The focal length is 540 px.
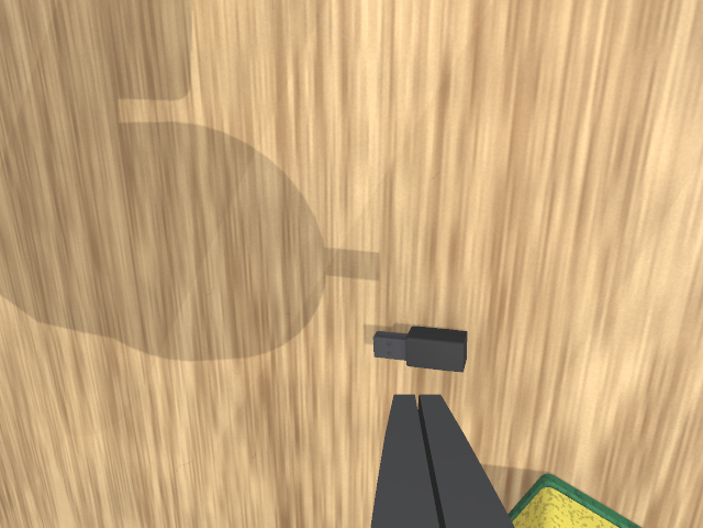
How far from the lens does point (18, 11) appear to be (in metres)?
0.201

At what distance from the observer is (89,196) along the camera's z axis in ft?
0.717

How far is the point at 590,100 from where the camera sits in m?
0.151

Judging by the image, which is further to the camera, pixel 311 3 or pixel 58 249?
pixel 58 249

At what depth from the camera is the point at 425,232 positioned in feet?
0.586

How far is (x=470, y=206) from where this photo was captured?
0.171m

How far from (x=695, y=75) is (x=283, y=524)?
0.232 metres

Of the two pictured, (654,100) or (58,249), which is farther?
(58,249)

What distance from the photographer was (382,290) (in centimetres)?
19.1

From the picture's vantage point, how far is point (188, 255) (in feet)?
0.698

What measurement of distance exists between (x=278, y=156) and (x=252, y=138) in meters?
0.011

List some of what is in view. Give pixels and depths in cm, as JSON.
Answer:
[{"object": "plug", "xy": [424, 348], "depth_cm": 18.1}]

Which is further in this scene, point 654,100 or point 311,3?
point 311,3

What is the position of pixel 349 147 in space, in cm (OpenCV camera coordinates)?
(-0.1, -3.8, 17.7)

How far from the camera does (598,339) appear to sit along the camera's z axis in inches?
6.78

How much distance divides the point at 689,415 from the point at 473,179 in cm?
10.1

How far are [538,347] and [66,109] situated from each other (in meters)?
0.196

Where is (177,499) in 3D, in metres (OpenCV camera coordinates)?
(-0.085, 0.115, 0.264)
